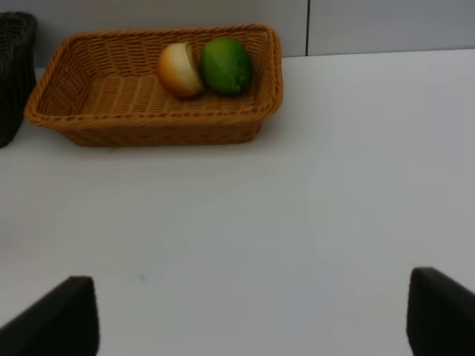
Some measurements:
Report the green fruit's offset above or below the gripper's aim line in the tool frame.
up 1 mm
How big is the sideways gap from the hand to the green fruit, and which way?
left 14 mm
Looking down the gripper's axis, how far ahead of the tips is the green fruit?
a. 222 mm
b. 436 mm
b
